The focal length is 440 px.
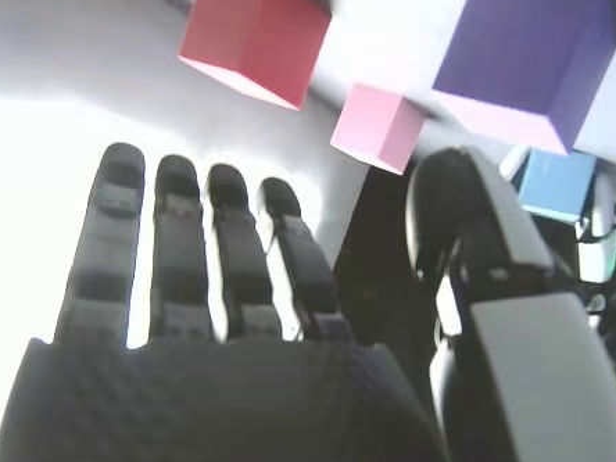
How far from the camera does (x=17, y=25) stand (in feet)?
1.13

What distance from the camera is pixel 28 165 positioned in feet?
1.25

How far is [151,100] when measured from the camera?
437 mm

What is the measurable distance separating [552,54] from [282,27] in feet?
0.49

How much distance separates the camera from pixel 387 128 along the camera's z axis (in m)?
0.39

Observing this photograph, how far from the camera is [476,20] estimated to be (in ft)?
0.54

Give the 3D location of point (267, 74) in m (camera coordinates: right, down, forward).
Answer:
(-0.022, -0.086, 0.254)

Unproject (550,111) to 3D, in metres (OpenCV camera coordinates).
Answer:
(0.079, -0.039, 0.144)

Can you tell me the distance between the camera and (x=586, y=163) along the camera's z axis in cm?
32.5

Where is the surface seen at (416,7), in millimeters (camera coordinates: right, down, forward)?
(52, -107, 220)

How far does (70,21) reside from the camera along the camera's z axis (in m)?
0.37

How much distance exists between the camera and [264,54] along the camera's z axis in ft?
0.82

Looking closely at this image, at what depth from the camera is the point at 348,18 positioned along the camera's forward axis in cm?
26.9
